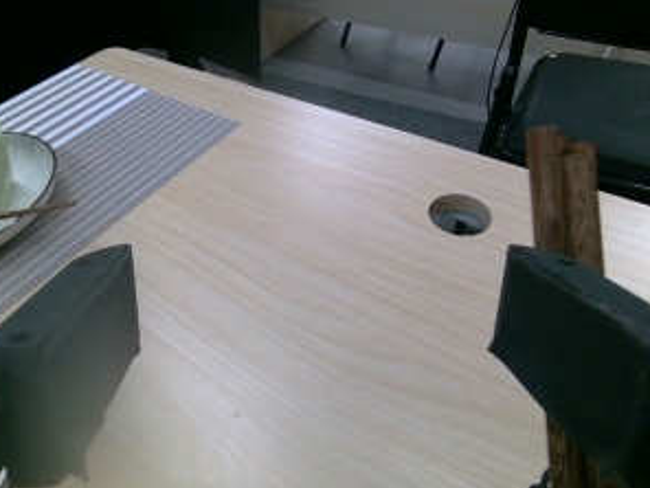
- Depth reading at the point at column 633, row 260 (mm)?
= 372
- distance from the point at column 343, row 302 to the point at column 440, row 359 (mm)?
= 75
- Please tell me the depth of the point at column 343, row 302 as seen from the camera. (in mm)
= 348
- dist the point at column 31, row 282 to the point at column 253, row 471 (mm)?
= 238
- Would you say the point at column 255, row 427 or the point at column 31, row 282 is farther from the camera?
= point at column 31, row 282
